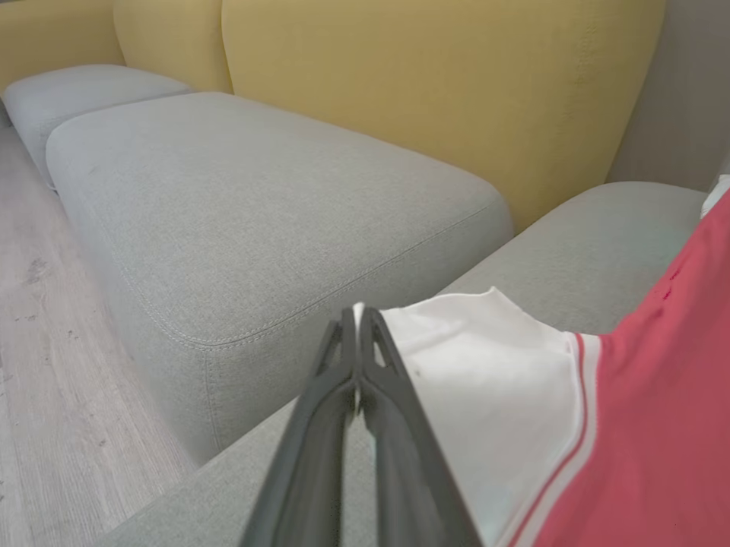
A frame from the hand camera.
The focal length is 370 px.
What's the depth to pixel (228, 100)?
Around 102.8 centimetres

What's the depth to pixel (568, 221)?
Around 45.6 centimetres

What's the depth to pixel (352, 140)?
Around 72.9 centimetres

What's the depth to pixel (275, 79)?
Around 105.0 centimetres

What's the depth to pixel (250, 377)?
Around 35.2 centimetres

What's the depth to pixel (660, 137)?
Around 72.4 centimetres

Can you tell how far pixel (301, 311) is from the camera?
Around 37.9 centimetres

